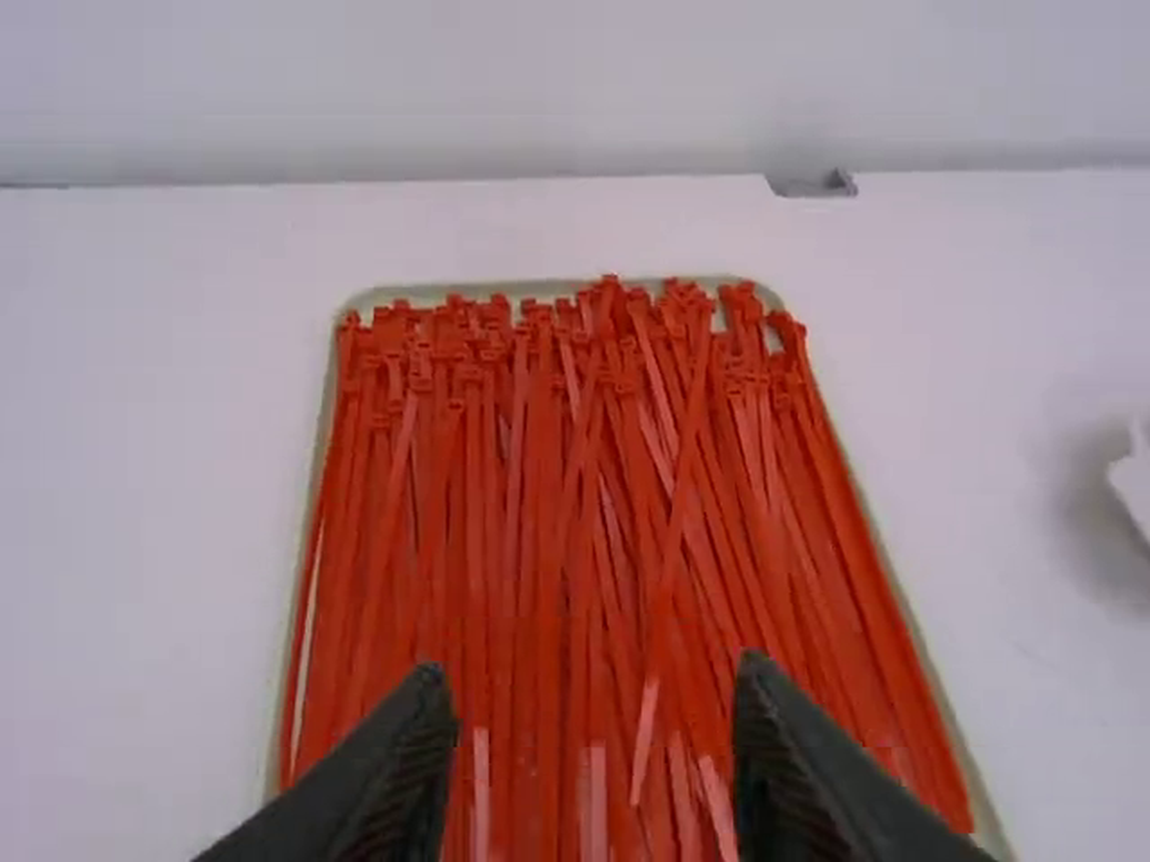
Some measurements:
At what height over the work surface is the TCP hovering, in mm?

186 millimetres

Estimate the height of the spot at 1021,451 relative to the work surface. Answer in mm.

0 millimetres

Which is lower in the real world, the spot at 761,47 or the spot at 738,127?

The spot at 738,127

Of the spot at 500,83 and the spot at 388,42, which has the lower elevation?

The spot at 500,83

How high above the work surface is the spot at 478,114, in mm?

35 millimetres

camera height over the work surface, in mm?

282 millimetres

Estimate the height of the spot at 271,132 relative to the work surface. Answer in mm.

24 millimetres

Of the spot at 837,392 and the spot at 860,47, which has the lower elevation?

The spot at 837,392

